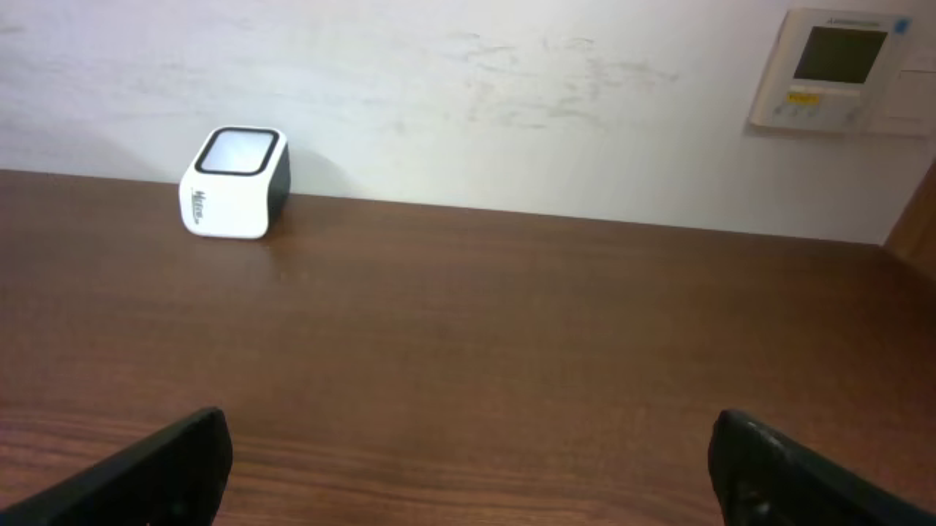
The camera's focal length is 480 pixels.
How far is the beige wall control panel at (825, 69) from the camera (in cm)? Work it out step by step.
Actual span ≈ 13.8 cm
Opposite edges: (768, 65), (891, 75)
Apparent span = √((891 − 768)² + (75 − 65)²) = 123 px
Depth = focal length × actual span / apparent span = 480 × 13.8 / 123 = 53.9 cm
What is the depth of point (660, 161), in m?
0.590
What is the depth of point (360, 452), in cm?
28.7
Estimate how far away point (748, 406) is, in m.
0.346
